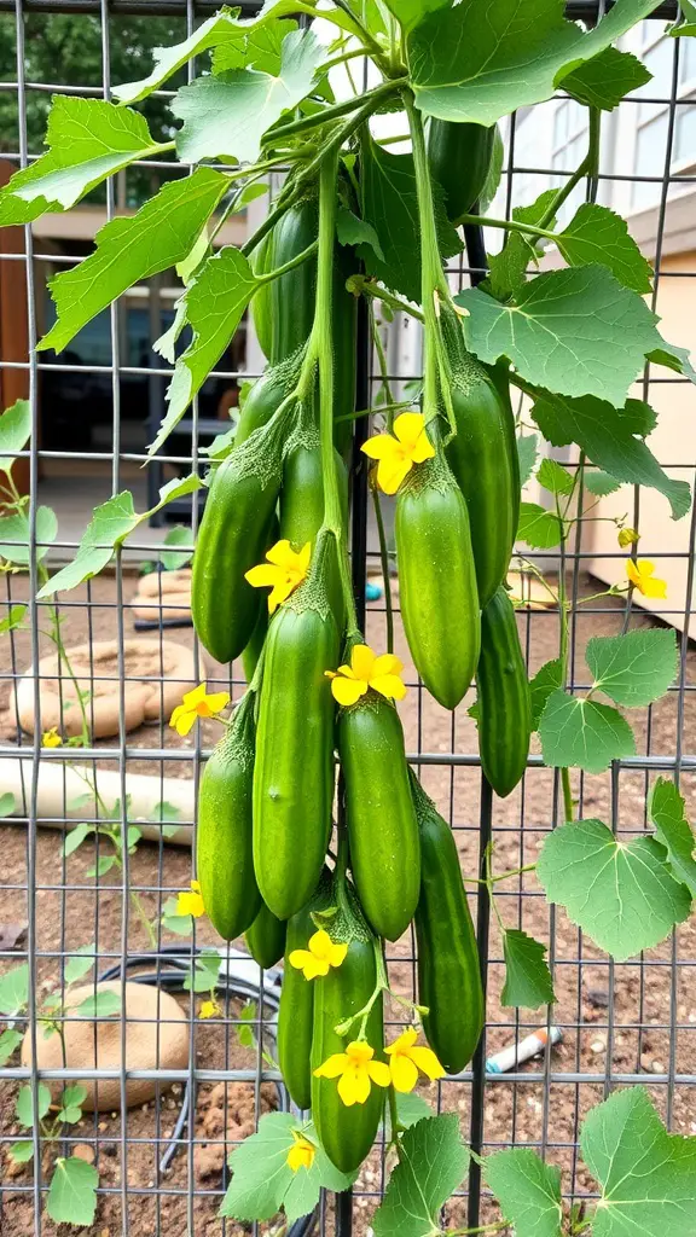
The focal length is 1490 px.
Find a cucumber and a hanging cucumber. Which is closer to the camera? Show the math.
Cucumber: at (503, 697), depth ≈ 73.7 cm
Hanging cucumber: at (295, 745), depth ≈ 63.9 cm
Depths: 63.9 < 73.7
Answer: hanging cucumber
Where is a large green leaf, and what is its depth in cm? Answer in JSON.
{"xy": [209, 327], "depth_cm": 67.9}
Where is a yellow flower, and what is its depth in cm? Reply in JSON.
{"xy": [366, 675], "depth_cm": 63.7}
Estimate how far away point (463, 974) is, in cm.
71.3
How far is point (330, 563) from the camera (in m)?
0.653
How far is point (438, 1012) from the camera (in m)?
0.718
